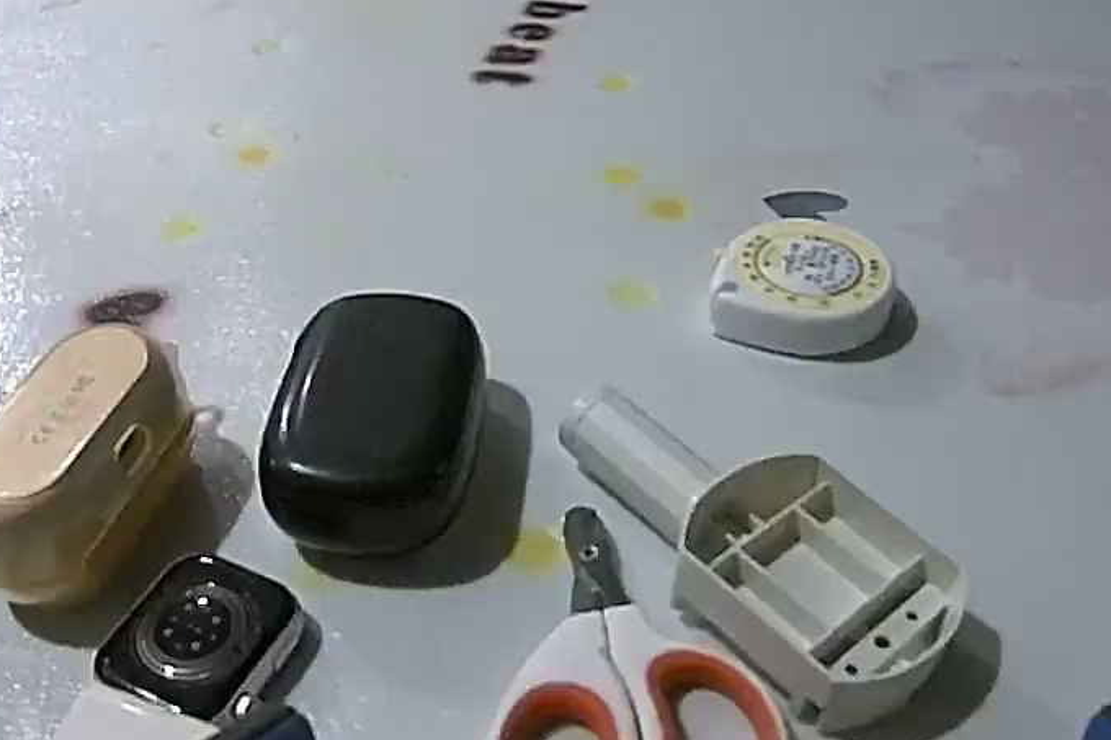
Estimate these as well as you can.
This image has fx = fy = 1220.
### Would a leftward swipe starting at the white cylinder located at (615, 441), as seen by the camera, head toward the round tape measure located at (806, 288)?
no

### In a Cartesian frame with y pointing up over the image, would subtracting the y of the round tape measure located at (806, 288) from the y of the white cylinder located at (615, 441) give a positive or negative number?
negative

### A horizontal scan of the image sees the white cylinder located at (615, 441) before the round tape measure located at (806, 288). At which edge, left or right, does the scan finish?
right

